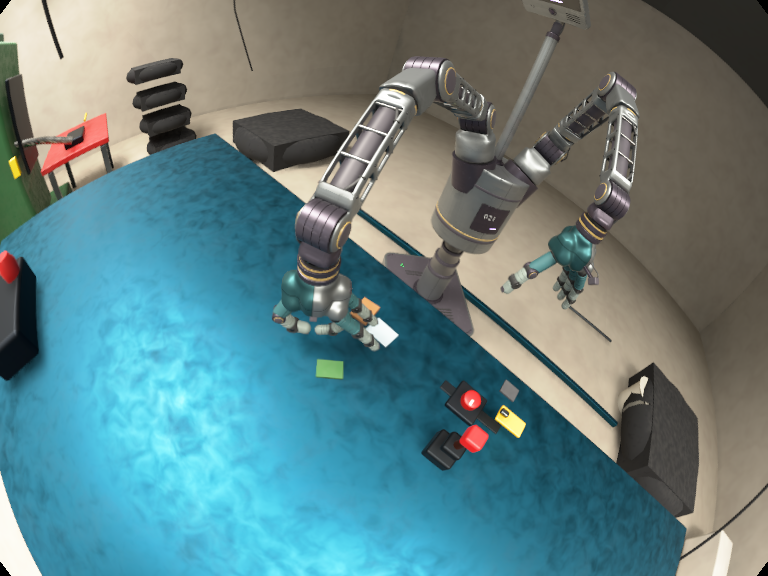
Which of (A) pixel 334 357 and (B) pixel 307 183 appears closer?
(A) pixel 334 357

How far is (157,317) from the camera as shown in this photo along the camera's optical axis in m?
0.645

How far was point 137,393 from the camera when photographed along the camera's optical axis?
49.9 cm

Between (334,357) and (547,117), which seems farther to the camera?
(547,117)

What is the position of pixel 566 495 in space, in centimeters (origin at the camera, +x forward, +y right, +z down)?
(58.1, 56.3, 64.0)

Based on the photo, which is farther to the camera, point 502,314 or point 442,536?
point 502,314

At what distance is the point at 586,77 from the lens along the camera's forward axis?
3441 mm

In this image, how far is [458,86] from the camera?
577 millimetres

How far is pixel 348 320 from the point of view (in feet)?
2.018

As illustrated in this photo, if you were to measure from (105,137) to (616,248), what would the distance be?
766.2cm

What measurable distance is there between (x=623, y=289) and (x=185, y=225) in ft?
16.614

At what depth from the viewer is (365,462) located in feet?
1.895

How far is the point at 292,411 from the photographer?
614 millimetres

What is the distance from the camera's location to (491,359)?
2.810ft

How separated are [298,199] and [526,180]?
979 millimetres

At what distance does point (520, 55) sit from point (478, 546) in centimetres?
704.4

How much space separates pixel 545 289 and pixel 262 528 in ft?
9.796

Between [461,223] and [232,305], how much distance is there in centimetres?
96.3

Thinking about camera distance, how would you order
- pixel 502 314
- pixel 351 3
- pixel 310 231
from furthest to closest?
pixel 351 3 → pixel 502 314 → pixel 310 231

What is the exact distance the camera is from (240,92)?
12.707 feet

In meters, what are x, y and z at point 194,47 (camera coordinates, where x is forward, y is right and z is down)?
(2.578, -2.969, -3.768)

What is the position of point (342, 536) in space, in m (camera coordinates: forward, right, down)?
(0.448, -0.091, 0.542)

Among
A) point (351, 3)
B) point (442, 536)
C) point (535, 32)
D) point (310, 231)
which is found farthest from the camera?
point (351, 3)
